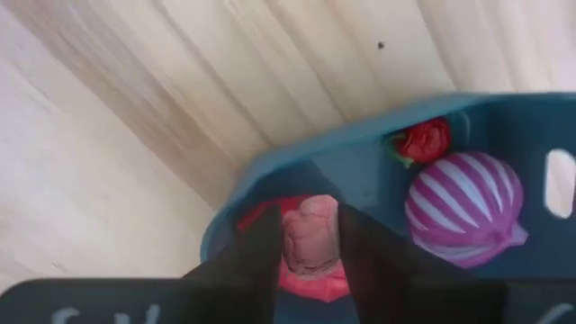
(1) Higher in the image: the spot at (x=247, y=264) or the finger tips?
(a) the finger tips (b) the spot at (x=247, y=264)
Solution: a
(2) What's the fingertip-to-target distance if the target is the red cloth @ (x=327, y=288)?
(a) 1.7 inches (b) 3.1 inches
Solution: a
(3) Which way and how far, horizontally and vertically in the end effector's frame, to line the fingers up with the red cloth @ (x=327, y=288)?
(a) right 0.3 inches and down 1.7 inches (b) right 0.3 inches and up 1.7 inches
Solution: a
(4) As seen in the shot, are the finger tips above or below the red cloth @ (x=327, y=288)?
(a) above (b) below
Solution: a
